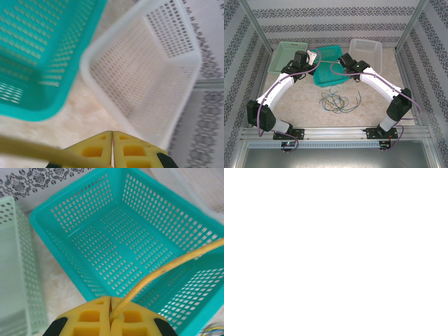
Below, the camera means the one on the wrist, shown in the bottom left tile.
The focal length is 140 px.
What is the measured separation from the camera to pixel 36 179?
1.242ft

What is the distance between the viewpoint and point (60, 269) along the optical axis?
34.2 centimetres

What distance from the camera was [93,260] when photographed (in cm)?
34.2

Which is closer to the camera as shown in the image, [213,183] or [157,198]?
[157,198]

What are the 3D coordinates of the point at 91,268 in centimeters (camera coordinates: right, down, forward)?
(-4.4, 3.6, 33.3)

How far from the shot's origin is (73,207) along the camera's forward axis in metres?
0.33

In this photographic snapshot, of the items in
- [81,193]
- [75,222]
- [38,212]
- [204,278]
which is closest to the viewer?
[204,278]

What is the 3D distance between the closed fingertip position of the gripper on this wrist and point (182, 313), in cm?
17.5

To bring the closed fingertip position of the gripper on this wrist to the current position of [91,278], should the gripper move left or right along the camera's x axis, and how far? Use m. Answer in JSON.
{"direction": "left", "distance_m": 0.039}

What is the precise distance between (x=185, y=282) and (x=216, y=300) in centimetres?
10.2

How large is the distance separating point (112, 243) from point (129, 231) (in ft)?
0.18

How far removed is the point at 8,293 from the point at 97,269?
220 millimetres

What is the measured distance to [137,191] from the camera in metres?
0.34

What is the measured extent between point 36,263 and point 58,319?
31.6 centimetres

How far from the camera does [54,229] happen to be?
12.66 inches

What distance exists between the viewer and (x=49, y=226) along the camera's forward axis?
1.005 feet

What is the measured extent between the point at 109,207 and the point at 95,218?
0.05 m

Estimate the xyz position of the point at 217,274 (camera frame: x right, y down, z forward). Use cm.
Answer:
(18.6, 3.7, 23.4)

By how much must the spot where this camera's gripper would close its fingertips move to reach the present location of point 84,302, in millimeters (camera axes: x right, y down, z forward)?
(-56, 76, 214)

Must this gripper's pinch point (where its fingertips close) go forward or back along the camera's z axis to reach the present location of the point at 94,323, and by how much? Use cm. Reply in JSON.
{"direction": "back", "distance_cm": 3.3}

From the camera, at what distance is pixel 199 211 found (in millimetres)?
256

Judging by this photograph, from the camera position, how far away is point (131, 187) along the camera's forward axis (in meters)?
0.34

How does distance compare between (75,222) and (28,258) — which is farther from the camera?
(75,222)

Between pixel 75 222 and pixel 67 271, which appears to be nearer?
pixel 67 271

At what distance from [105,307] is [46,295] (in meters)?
0.29

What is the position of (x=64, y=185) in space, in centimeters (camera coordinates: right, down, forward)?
(-14.4, -21.3, 43.3)

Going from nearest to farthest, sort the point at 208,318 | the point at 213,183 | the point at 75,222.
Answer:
the point at 208,318 < the point at 75,222 < the point at 213,183
